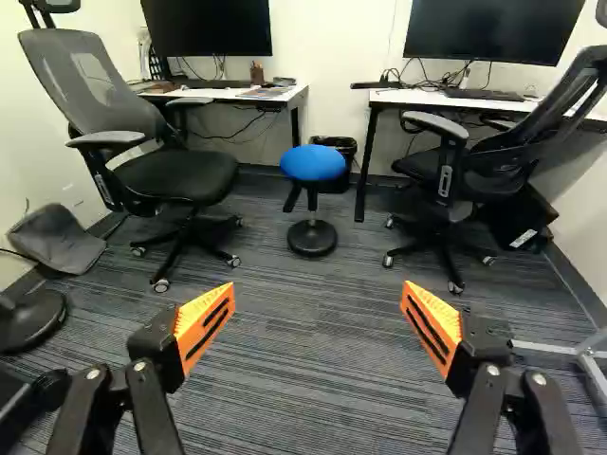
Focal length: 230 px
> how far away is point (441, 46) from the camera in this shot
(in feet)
Estimated at 4.2 ft.
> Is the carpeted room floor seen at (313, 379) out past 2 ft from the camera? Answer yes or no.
Yes
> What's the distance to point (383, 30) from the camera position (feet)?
The depth is 4.7 ft.
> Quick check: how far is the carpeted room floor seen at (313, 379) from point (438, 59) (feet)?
That's roughly 6.2 ft.
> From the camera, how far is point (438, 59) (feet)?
Roughly 4.4 ft from the viewpoint.
